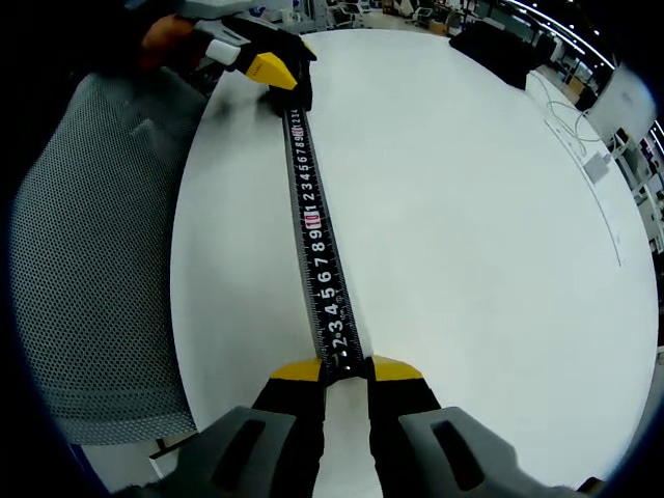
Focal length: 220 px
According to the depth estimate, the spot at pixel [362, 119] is 0.193 meters from the camera.
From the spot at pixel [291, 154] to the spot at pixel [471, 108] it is 0.246 meters.
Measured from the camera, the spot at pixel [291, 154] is 0.168 meters away.
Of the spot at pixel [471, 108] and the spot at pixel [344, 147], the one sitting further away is the spot at pixel [471, 108].
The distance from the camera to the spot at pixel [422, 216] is 0.156 meters.
